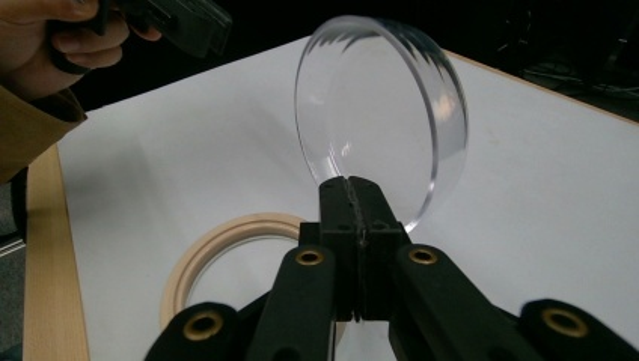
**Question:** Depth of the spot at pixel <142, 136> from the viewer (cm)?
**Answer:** 37.7 centimetres

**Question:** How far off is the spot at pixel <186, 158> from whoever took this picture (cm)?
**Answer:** 34.3 centimetres

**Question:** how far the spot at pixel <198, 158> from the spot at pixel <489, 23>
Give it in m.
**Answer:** 1.605 metres

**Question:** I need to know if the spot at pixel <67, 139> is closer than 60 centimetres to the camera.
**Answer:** Yes

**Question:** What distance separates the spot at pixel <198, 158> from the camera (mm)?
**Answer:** 342 millimetres

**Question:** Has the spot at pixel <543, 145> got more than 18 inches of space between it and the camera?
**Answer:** No

